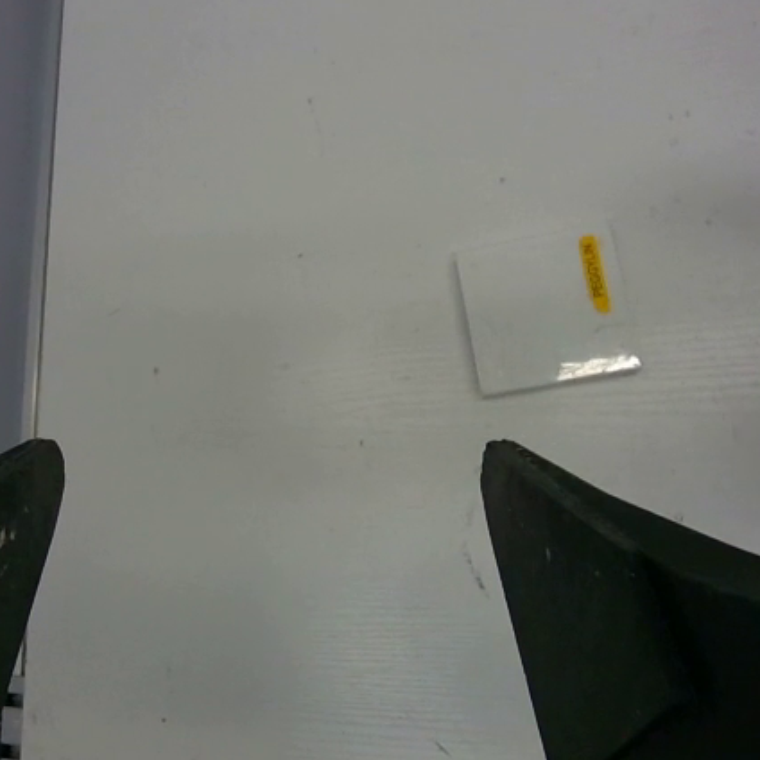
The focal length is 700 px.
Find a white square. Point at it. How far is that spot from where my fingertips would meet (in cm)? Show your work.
Where the fingertips would meet: pixel (269, 452), depth ≈ 14.9 cm
White square: pixel (545, 294), depth ≈ 34.4 cm
Forward = object depth − fingertip depth = 34.4 − 14.9 = 19.5 cm
Right of the fingertips ≈ 12.8 cm
Down from the fingertips ≈ -5.6 cm
Total distance = √(forward² + right² + down²) = √(19.5² + 12.8² + (-5.6)²) = 24.0 cm
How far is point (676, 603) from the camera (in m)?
0.072
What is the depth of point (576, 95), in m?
0.367
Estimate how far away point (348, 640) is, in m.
0.356
